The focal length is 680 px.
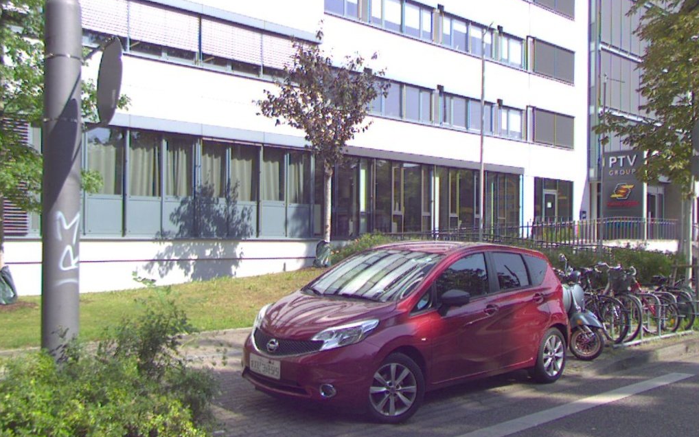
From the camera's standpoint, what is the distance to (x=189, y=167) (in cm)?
1754

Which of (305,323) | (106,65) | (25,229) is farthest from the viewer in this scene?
(25,229)

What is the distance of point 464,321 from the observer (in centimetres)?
650

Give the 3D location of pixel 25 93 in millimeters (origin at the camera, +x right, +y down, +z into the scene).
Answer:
(-5898, -2203, 12023)

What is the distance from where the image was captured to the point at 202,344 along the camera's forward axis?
9.11 m

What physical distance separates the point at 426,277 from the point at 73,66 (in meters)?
3.51

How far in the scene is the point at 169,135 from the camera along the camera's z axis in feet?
56.4

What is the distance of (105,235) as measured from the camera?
614 inches

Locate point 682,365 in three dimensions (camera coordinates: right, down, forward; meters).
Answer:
(4.02, 1.72, 8.60)

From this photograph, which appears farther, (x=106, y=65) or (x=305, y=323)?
(x=305, y=323)

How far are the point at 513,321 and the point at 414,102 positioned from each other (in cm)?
2170

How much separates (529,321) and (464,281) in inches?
30.9

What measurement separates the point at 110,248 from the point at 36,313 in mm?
5206

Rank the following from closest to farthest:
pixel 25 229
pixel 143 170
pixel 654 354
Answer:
pixel 654 354 < pixel 25 229 < pixel 143 170

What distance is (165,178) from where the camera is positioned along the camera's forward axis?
1688cm

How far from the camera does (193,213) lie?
57.2 feet

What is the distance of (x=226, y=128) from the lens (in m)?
18.0

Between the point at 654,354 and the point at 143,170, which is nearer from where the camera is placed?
the point at 654,354

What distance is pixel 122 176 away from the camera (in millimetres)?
16209

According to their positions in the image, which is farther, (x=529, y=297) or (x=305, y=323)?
(x=529, y=297)

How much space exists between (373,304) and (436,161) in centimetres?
2102

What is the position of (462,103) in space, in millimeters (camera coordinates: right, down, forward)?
(5365, -5299, 33494)

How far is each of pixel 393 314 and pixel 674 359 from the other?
5091 millimetres
